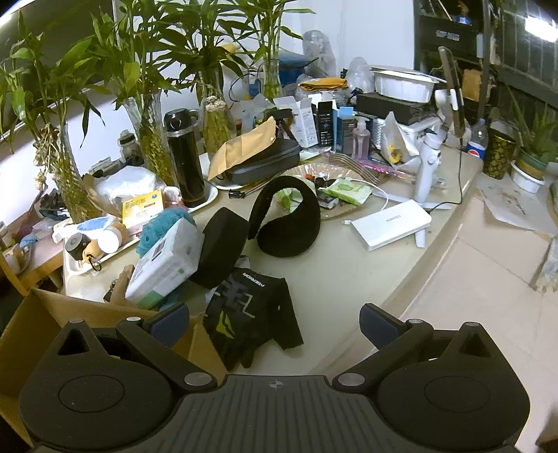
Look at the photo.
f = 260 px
In this picture, how far from the camera is the white pack seen at (166,261), in inches? Return JSON.
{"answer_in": 12.5}

Who's farther from the camera here, pixel (291,432) or pixel (366,164)? Return JSON.
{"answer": "pixel (366,164)"}

Camera distance of pixel (403,216), in inches? Return JSON.
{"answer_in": 19.1}

Which is farther away in this picture, pixel (438,223) or pixel (391,50)? Return JSON.
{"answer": "pixel (391,50)"}

Can you measure pixel (291,432) to the white pack seen at (166,261), in inches? Return JSON.
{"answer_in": 12.3}

What distance separates pixel (278,98) from the camera, in inches? Return JSON.
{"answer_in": 30.5}

Camera-to-pixel (316,234) range, in inches? Return JSON.
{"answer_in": 19.4}

Give an estimate of the distance between pixel (391,50) and pixel (278,98). Answer in inches. Return JSON.
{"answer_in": 32.6}

